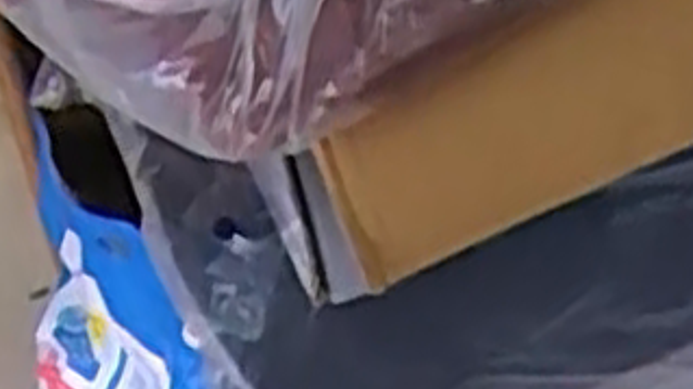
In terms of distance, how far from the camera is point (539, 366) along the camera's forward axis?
122.6 centimetres

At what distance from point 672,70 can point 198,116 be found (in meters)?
0.274

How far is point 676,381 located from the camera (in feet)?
4.171

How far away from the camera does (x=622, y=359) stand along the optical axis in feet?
4.015

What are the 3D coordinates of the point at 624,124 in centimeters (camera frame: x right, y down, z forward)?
(16.3, -4.1, 86.4)

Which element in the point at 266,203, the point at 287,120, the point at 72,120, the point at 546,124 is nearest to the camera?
the point at 287,120

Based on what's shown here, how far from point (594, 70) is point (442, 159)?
4.04 inches

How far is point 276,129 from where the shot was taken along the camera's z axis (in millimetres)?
773

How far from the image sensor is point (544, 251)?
1.175 meters

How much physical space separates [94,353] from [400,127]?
0.797 m

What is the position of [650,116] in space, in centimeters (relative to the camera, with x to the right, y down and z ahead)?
(17.9, -4.6, 86.5)

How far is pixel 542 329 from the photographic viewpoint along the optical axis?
3.970ft

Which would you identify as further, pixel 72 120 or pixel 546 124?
pixel 72 120

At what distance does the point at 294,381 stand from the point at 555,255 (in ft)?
0.758

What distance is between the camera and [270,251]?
1.156 meters

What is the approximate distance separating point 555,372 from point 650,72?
438 millimetres

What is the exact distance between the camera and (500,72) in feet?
2.814

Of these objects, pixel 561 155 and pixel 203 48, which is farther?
pixel 561 155

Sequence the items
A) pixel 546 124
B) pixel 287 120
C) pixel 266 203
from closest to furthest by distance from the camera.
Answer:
pixel 287 120 → pixel 546 124 → pixel 266 203

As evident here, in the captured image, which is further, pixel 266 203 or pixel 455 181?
pixel 266 203

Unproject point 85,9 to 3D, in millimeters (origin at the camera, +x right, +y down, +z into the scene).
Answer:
(-142, -101, 818)

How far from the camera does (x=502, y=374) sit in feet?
4.019

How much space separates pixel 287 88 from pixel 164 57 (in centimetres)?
6.6
